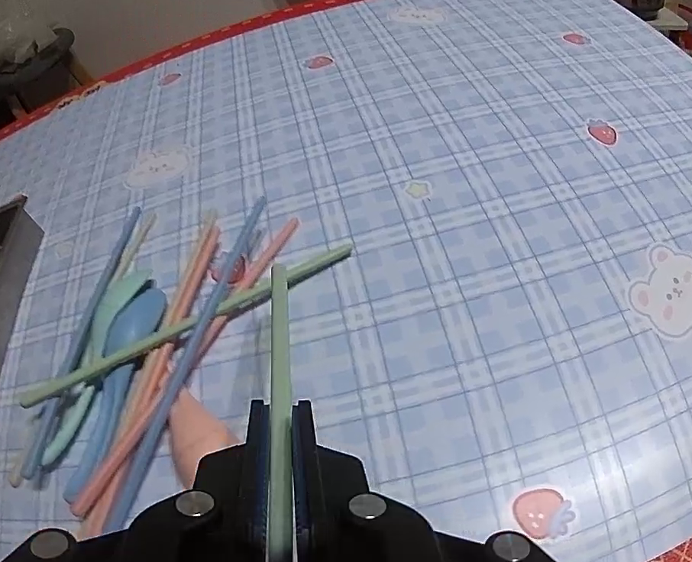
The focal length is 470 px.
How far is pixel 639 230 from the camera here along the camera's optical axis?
260 mm

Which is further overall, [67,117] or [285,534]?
[67,117]

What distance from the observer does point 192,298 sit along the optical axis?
27.8 cm

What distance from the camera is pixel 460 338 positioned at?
244 mm

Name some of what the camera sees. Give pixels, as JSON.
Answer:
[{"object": "green chopstick", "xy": [279, 334]}]

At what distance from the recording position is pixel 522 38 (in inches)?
15.96

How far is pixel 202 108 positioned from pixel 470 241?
296mm

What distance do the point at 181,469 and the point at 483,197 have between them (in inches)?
9.54

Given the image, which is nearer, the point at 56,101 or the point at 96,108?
the point at 96,108

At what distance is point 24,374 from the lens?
278mm

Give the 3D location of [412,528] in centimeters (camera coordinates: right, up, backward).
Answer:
(1.3, -4.3, -7.4)

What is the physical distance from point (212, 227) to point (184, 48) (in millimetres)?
364

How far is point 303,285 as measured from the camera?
0.922ft

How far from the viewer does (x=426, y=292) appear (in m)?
0.264

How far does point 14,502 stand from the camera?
0.220 metres

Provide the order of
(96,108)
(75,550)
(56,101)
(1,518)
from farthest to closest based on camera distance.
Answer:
(56,101)
(96,108)
(1,518)
(75,550)

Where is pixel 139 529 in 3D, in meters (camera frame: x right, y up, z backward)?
(-0.034, -0.043, -0.067)

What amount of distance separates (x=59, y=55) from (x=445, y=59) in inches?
39.27
